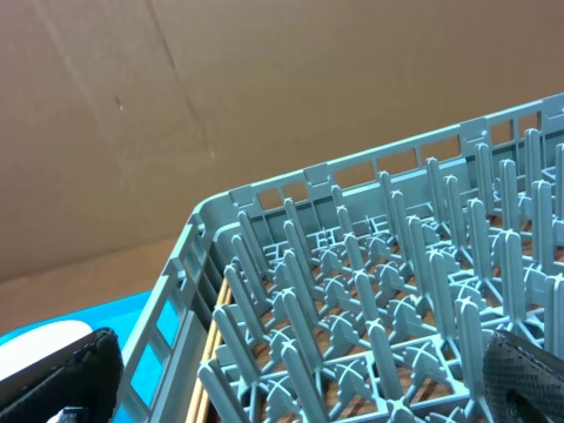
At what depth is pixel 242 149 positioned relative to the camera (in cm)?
60.1

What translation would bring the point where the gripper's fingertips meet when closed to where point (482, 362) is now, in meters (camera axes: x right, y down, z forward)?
(0.116, 0.057, 0.128)

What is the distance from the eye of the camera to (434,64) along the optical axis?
542 mm

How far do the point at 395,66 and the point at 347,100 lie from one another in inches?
3.29

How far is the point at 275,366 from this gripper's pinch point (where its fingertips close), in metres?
0.253

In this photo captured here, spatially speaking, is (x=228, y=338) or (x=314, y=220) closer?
(x=228, y=338)

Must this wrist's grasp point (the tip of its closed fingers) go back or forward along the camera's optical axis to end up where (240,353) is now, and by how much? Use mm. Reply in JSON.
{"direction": "forward", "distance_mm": 201}

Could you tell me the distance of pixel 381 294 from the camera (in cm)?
34.9

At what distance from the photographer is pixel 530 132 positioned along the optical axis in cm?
39.5

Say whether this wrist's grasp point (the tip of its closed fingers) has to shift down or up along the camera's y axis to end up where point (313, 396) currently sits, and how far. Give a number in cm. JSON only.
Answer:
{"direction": "down", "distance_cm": 8.3}

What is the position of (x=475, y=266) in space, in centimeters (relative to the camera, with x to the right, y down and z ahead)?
(17.2, 4.9, 32.9)

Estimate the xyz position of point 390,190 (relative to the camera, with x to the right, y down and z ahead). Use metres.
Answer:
(0.117, -0.022, 0.405)

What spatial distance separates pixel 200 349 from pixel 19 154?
18.72 inches

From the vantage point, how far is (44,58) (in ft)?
1.809

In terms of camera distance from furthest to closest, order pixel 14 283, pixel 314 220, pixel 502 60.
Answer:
pixel 14 283 > pixel 502 60 > pixel 314 220

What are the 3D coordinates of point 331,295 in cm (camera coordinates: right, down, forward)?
(4.9, 8.1, 36.6)

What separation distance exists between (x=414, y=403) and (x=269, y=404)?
103 mm

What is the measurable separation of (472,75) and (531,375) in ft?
1.894

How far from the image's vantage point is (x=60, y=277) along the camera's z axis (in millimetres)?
660

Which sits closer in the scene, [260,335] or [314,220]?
[260,335]

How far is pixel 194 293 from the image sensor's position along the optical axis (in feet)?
1.231

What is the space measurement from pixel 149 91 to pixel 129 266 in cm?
27.2

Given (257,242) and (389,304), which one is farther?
(257,242)

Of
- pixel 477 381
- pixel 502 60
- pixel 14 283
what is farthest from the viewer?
pixel 14 283

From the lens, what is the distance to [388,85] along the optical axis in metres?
0.556

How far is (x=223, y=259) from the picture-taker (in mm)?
462

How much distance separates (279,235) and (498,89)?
0.398 meters
